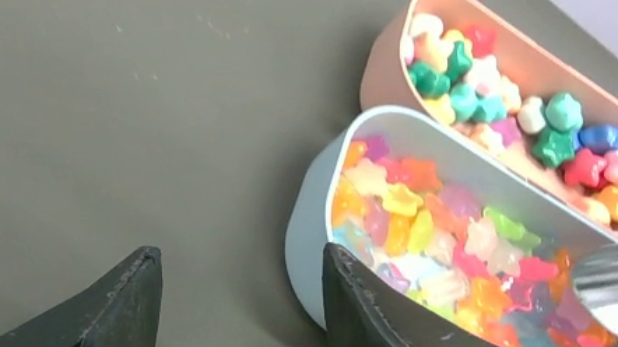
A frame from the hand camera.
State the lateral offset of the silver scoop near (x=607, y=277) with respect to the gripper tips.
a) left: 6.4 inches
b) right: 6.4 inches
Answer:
b) right: 6.4 inches
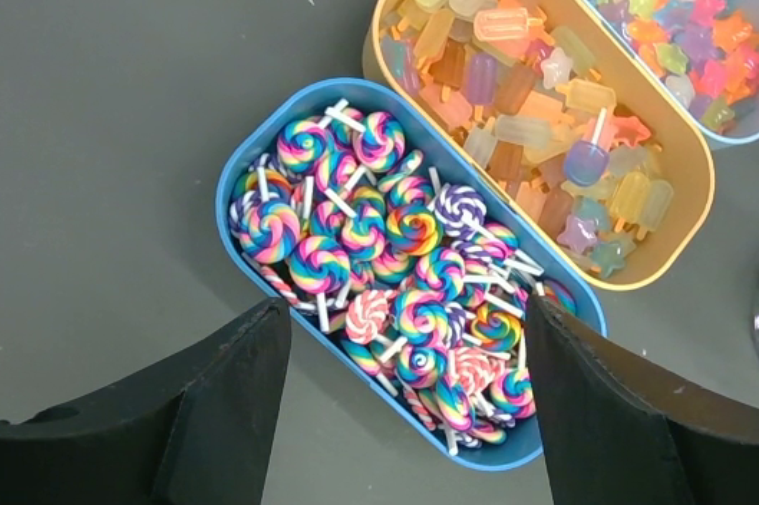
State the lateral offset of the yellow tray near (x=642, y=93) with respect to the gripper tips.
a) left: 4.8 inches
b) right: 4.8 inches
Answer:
b) right: 4.8 inches
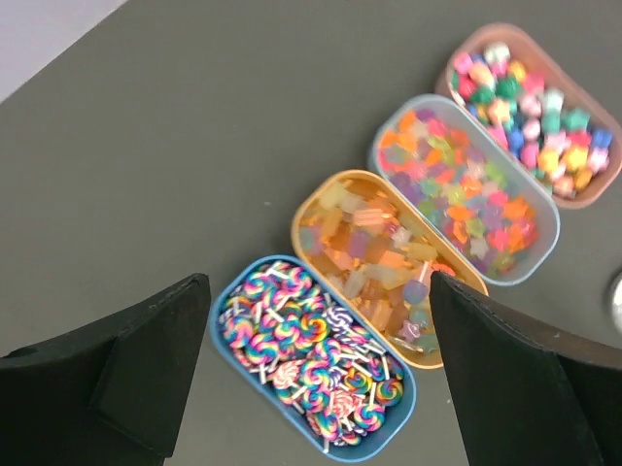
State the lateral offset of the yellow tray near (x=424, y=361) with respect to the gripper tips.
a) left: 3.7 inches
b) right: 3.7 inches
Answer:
b) right: 3.7 inches
